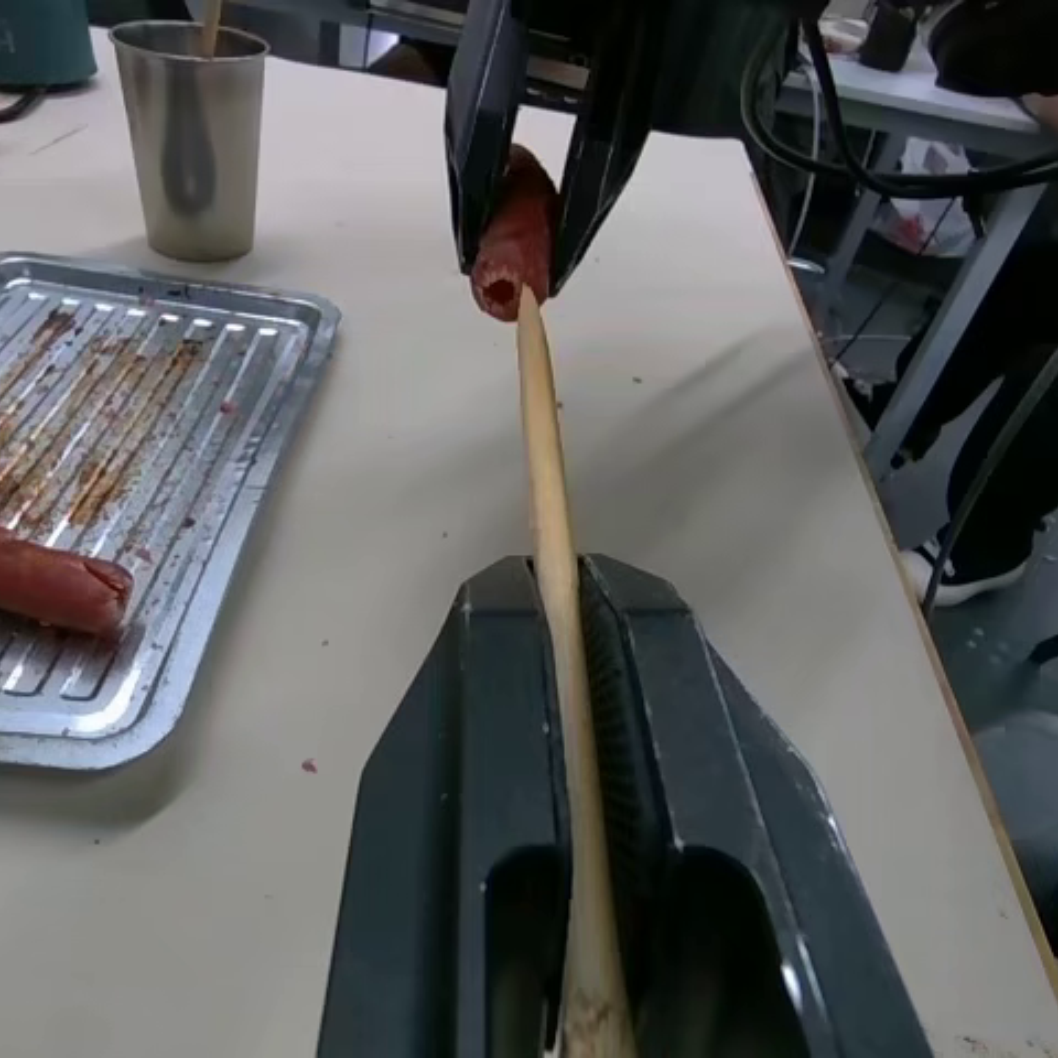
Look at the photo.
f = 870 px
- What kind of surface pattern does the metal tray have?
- Parallel raised ridges
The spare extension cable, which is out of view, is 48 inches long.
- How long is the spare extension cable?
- 48 inches
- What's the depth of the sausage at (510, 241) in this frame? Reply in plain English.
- I'd say 16.1 cm.
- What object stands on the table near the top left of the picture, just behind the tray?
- A metal cup
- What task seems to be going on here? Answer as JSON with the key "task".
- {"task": "putting a sausage on a wooden skewer"}
